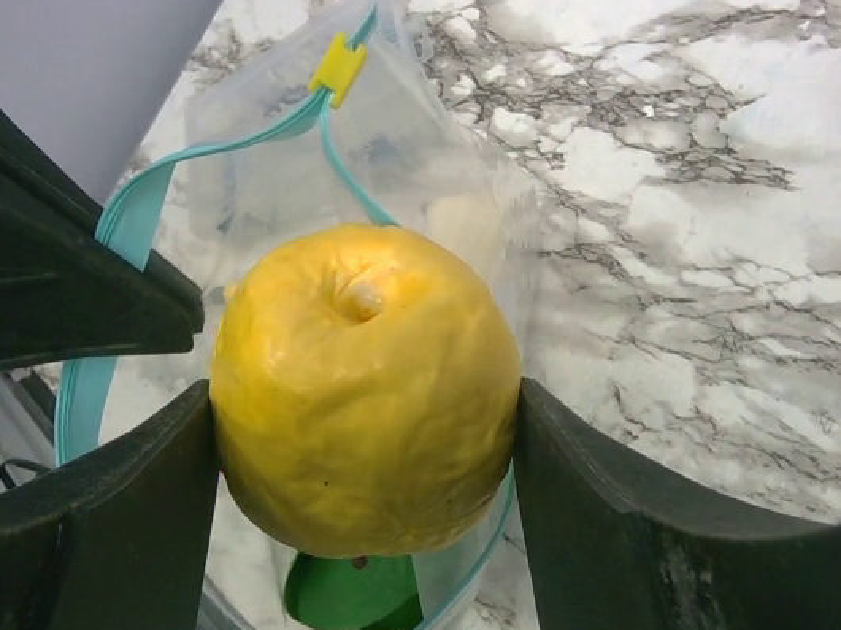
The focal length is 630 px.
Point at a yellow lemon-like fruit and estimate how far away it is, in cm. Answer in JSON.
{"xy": [367, 362], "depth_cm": 11.2}
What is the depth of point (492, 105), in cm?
41.9
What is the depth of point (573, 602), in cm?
9.5
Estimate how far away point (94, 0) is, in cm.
59.2
